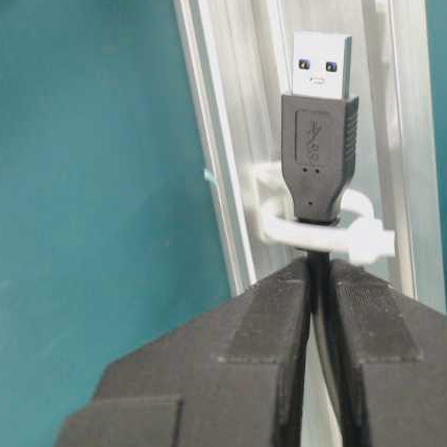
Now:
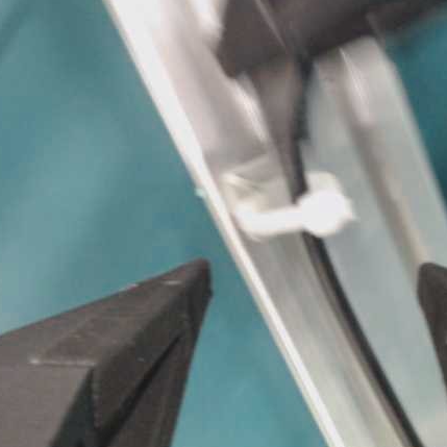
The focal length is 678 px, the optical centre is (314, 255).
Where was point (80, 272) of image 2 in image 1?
[63, 230]
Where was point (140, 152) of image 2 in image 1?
[163, 121]
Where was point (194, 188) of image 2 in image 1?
[204, 169]
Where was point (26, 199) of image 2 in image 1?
[27, 138]
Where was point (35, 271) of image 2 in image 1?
[15, 217]
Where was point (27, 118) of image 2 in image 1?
[54, 51]
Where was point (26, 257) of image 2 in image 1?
[9, 200]
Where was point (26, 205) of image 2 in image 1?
[25, 144]
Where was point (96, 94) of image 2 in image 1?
[136, 47]
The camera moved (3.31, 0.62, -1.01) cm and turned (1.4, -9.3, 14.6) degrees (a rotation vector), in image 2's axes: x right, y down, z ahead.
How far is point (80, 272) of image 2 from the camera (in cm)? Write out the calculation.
In image 1: (63, 230)
Lens distortion: small
Without the rotation = (63, 230) rotated by (-1.4, 9.3, -14.6) degrees = (185, 295)
Parallax in x = 185 - 80 = 105 px
Pixels from centre = 185 - 314 = -129 px
Depth = (focal length · move right - pixels from centre · move ahead) / parallax = (678 · 3.31 - (-129) · (-1.01)) / 105 = (2244.18 - 130.29) / 105 = 2113.89 / 105 = 20.1 cm
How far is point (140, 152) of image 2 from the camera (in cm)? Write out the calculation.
In image 1: (163, 121)
Lens distortion: small
Without the rotation = (163, 121) rotated by (-1.4, 9.3, -14.6) degrees = (249, 169)
Parallax in x = 249 - 140 = 109 px
Pixels from centre = 249 - 314 = -65 px
Depth = (focal length · move right - pixels from centre · move ahead) / parallax = (678 · 3.31 - (-65) · (-1.01)) / 109 = (2244.18 - 65.65) / 109 = 2178.53 / 109 = 20.0 cm
